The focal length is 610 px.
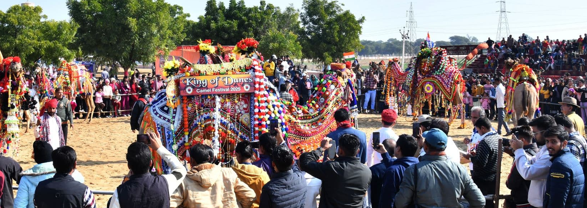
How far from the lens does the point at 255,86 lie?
7.70 metres

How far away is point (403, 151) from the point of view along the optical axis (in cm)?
518

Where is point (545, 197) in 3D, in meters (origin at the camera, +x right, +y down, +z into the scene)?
(2.09, 0.78, 5.27)

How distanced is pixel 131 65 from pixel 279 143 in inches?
861

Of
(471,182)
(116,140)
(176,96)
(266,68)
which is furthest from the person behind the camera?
(116,140)

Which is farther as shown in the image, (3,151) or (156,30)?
(156,30)

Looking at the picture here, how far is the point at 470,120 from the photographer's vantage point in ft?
64.7

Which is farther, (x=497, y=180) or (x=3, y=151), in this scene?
(x=3, y=151)

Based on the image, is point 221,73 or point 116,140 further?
point 116,140

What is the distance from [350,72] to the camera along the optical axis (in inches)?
441

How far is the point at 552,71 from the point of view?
31815 millimetres

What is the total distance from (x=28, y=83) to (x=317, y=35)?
23948mm

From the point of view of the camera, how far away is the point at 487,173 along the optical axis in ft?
20.7

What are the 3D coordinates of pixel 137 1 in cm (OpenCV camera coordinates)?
(-676, -446, 2579)

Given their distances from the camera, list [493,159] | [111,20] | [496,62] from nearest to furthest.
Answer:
[493,159] < [111,20] < [496,62]

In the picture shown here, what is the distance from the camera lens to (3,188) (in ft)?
16.0

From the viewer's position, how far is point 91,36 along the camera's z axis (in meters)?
26.3

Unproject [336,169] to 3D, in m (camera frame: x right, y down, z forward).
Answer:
(0.33, 0.51, 4.77)

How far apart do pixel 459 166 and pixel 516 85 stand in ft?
37.6

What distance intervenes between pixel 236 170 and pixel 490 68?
101 feet

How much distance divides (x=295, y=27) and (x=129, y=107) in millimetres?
21147

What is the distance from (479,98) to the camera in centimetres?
2002

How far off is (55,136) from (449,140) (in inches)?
239
